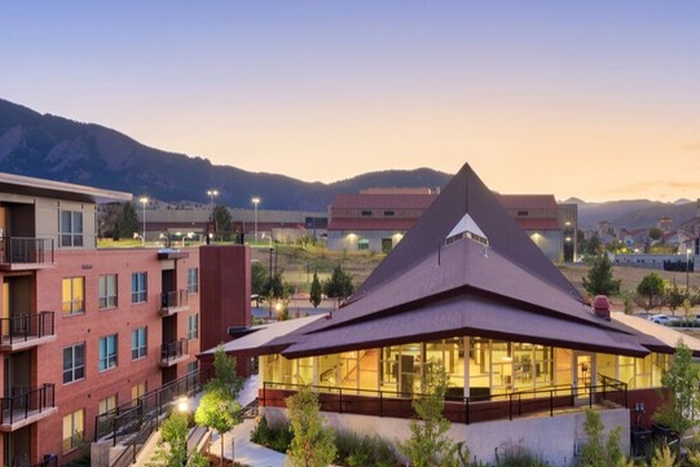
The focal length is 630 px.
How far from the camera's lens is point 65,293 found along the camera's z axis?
90.3ft

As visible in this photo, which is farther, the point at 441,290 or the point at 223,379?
the point at 223,379

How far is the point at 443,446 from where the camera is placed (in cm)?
1546

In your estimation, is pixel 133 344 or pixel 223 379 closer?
pixel 223 379

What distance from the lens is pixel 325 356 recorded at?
2148cm

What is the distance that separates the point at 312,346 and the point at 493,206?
18.7 meters

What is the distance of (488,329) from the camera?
697 inches

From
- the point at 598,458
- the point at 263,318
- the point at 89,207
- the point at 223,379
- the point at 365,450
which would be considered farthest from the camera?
the point at 263,318

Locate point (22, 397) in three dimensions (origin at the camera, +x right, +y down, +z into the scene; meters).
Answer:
(-11.55, 6.07, 24.81)

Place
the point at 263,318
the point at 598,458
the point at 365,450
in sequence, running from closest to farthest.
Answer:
the point at 598,458
the point at 365,450
the point at 263,318

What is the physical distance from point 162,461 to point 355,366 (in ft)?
20.6

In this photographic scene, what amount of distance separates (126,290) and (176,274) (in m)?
4.88

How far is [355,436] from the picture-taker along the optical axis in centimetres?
1941

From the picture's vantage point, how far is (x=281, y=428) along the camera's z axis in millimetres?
21384

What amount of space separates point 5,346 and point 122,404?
8081 mm

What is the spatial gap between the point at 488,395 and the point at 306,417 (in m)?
6.02

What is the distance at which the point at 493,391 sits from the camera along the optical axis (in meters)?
19.0

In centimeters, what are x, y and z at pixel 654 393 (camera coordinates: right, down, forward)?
(1091, 579, 2071)

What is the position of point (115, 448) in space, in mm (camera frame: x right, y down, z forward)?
(-7882, 7532, 23071)

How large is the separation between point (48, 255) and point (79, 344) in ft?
13.9

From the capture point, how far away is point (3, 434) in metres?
24.1

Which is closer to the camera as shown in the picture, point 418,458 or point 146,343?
point 418,458

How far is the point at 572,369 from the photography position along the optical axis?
19748 mm
